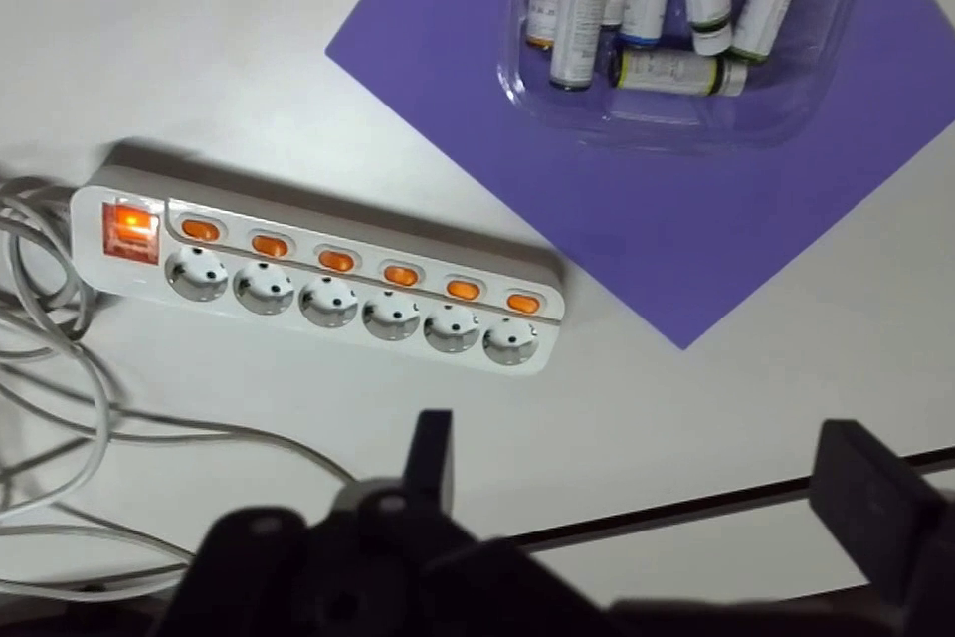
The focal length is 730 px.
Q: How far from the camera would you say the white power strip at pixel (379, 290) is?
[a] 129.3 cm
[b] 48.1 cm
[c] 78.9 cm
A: b
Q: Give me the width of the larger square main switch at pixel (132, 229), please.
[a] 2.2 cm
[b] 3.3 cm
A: b
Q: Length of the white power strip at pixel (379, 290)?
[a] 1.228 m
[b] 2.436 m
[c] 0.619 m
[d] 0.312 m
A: d
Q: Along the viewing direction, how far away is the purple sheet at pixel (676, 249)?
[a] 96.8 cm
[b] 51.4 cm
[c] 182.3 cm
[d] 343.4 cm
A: b
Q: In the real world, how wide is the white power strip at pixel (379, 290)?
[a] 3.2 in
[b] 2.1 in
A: a
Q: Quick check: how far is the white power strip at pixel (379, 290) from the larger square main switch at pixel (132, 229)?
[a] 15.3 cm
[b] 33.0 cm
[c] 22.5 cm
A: a
